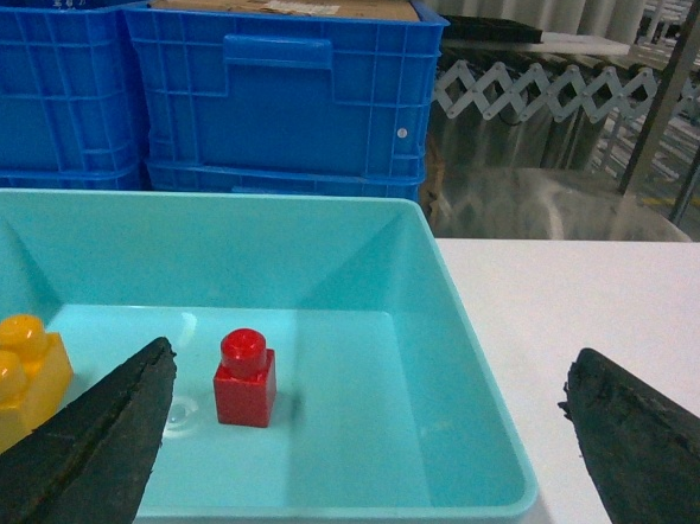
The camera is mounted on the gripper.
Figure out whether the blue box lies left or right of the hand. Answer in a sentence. From the hand's current position, the blue box is to the right.
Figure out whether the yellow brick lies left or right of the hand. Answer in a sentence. From the hand's current position, the yellow brick is to the left.
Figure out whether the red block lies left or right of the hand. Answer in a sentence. From the hand's current position, the red block is to the left.
